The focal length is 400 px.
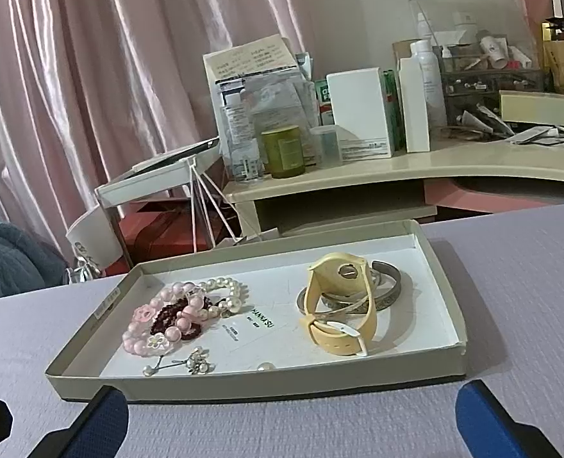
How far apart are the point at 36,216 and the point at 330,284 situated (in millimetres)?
1180

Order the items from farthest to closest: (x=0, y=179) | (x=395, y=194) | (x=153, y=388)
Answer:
(x=0, y=179) > (x=395, y=194) > (x=153, y=388)

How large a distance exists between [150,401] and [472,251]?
0.974 feet

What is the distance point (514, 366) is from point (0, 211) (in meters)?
1.476

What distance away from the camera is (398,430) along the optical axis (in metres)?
0.177

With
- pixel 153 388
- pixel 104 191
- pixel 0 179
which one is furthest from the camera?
pixel 0 179

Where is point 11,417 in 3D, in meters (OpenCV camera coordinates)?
(-0.113, 0.073, 0.121)

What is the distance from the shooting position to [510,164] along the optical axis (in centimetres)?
60.4

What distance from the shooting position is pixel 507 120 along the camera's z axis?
2.594 feet

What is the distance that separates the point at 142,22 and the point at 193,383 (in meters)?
1.005

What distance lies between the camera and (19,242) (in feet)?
3.464

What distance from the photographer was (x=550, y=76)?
2.826 ft

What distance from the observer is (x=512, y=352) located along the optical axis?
204mm

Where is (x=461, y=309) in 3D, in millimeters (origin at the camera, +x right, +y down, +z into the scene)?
(129, 56, 259)

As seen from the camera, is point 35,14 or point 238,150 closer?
point 238,150

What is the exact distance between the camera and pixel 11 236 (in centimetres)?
103.9

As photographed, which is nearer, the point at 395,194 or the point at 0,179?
the point at 395,194

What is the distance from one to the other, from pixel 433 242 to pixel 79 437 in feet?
1.162

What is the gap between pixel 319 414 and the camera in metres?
0.202

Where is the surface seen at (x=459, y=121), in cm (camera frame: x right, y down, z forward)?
(42.4, -27.0, 86.8)

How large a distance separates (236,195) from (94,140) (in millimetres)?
585

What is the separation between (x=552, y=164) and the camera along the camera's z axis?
566 mm

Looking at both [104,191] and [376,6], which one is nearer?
[104,191]
